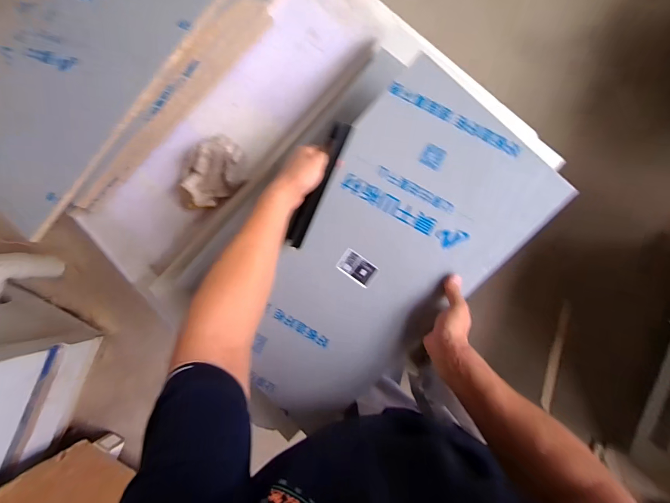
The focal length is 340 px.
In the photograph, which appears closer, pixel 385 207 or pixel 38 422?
pixel 385 207

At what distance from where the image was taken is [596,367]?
1.218 m

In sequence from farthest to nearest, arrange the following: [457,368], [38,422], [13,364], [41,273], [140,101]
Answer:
[41,273] > [38,422] > [13,364] > [140,101] > [457,368]

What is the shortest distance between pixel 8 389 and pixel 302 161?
136.9cm

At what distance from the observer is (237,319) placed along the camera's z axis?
1.256 ft

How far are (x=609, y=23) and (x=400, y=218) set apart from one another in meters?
1.319

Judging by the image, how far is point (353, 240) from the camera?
0.581 meters

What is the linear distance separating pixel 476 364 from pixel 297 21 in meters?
0.767

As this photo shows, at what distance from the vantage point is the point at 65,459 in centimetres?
128.7

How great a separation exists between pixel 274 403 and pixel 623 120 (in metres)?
1.474

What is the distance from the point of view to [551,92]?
1.328m

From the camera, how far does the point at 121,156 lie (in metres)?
0.749

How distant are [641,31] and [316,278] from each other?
4.622 ft

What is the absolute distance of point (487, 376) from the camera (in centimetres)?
45.2

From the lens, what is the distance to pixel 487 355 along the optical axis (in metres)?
1.375

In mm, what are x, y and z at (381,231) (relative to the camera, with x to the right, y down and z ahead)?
(78, -33, 573)

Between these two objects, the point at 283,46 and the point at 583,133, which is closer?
the point at 283,46

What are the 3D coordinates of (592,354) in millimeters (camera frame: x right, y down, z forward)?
(939, 376, 1240)

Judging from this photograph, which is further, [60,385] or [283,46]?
[60,385]

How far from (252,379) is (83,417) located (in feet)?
4.765

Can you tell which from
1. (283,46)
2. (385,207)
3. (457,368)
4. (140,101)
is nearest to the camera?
(457,368)

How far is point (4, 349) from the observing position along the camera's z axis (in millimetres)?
1190

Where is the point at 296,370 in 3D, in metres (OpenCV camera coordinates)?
(-0.068, 0.207, 0.593)
